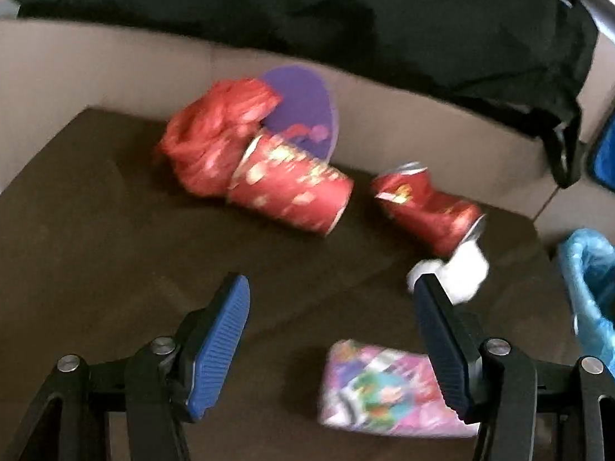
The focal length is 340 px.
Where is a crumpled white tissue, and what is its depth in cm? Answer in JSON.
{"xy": [464, 272], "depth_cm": 25.5}
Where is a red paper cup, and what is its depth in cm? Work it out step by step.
Position in the image: (291, 191)
Edges: (240, 163), (342, 214)
Span in pixels = √((342 - 240)² + (214 - 163)²) = 114 px
True span ≈ 8.5 cm
Depth = focal length · true span / span in pixels = 340 · 8.5 / 114 = 25.4 cm
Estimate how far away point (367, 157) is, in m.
0.37
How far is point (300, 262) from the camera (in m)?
0.26
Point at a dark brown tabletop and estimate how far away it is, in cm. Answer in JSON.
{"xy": [52, 258], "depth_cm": 18.6}
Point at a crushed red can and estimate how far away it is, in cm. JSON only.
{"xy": [427, 211], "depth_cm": 29.1}
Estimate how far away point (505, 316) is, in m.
0.27
